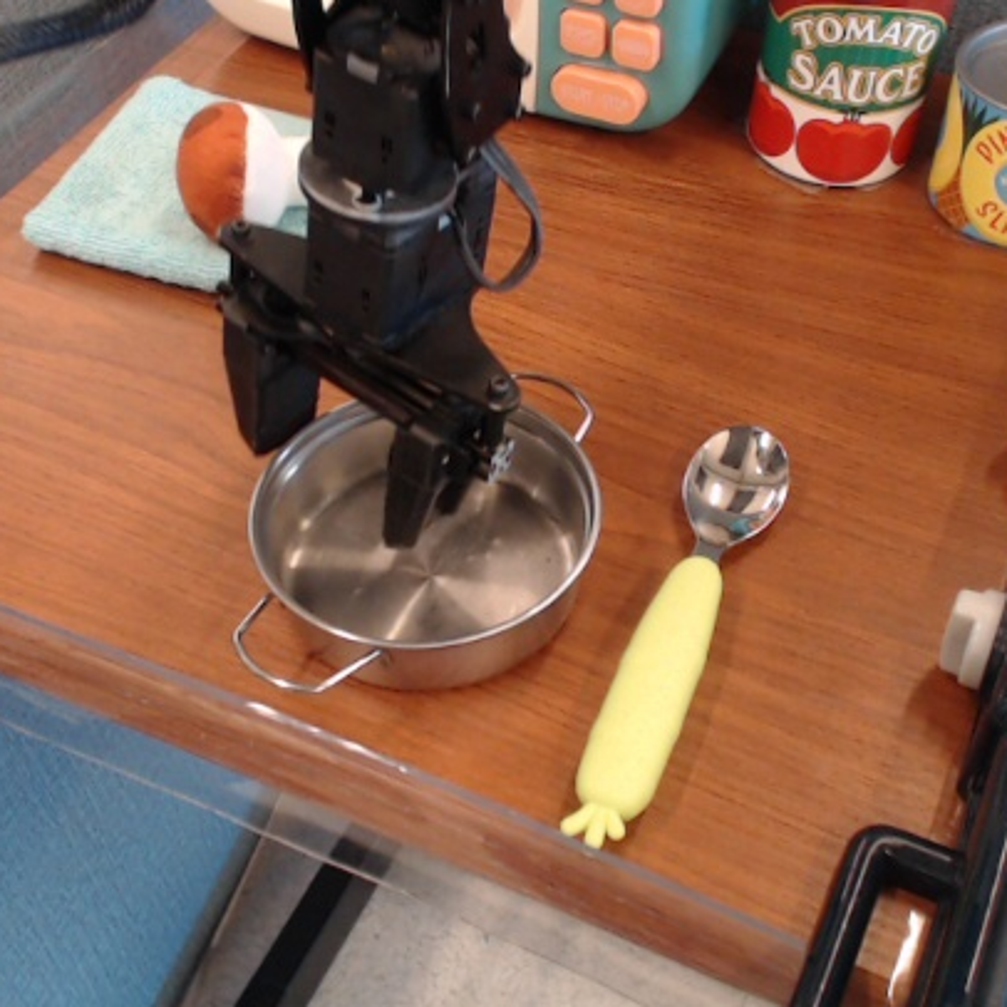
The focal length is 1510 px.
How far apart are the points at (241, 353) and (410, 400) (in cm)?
5.4
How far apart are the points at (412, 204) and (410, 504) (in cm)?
8.9
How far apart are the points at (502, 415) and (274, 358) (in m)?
0.08
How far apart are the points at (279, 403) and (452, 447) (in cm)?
7.9
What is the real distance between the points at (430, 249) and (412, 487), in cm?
6.6
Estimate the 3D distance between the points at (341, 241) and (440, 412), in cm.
5.5
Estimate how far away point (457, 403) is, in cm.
39.8
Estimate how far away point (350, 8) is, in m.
0.37
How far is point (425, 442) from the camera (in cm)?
39.5
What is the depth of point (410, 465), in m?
0.40
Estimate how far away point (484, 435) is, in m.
0.40
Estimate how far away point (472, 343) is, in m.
0.40
